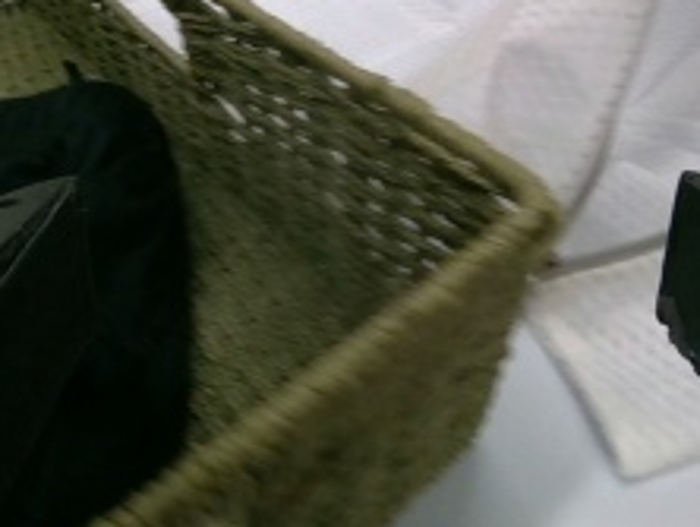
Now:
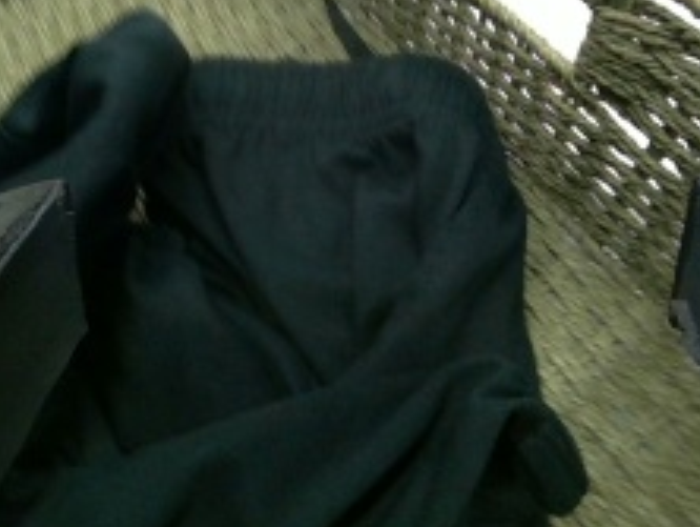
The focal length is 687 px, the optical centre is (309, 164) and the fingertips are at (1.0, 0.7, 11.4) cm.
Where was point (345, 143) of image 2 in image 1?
[24, 154]
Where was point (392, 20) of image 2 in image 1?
[115, 74]
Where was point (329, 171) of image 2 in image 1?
[3, 178]
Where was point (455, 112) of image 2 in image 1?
[100, 116]
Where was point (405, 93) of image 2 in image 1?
[68, 109]
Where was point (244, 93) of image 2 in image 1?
out of view
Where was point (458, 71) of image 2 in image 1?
[123, 91]
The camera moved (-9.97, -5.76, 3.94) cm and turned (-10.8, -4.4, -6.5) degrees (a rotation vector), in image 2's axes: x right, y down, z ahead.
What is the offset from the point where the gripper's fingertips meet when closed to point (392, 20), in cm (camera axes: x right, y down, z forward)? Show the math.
Same point in image 1: (115, 74)
Lens distortion: small
Corrected for the turn = (115, 74) rotated by (10.8, 4.4, 6.5) degrees = (182, -79)
Shift in x = 182 - 392 = -210 px
Pixels from centre = 182 - 309 = -127 px
Depth = (focal length * move right - pixels from centre * move ahead) / shift = (687 * (-9.97) - (-127) * 3.94) / (-210) = (-6849.39 - (-500.38)) / (-210) = -6349.01 / (-210) = 30.2 cm
Right of the camera = (x - centre x) * depth / focal length = (392 - 309) * 30.2 / 687 = 3.6 cm
Down from the camera = (y - centre y) * depth / focal length = (20 - 164) * 30.2 / 687 = -6.3 cm
From the fingertips = (right, down, depth) - fingertips = (3.6, -6.3, 30.2) - (1.0, 0.7, 11.4) = (2.6, -7.0, 18.8) cm
Is that point where the fingertips would close? no
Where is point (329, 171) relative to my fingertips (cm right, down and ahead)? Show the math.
Same point in image 1: (3, 178)
Lens distortion: small
Corrected for the turn = (3, 178) rotated by (10.8, 4.4, 6.5) degrees = (67, 18)
Shift in x = 67 - 329 = -262 px
Pixels from centre = 67 - 309 = -242 px
Depth = (focal length * move right - pixels from centre * move ahead) / shift = (687 * (-9.97) - (-242) * 3.94) / (-262) = (-6849.39 - (-953.48)) / (-262) = -5895.91 / (-262) = 22.5 cm
Right of the camera = (x - centre x) * depth / focal length = (329 - 309) * 22.5 / 687 = 0.7 cm
Down from the camera = (y - centre y) * depth / focal length = (171 - 164) * 22.5 / 687 = 0.2 cm
From the fingertips = (right, down, depth) - fingertips = (0.7, 0.2, 22.5) - (1.0, 0.7, 11.4) = (-0.3, -0.5, 11.1) cm
Is that point where the fingertips would close? no
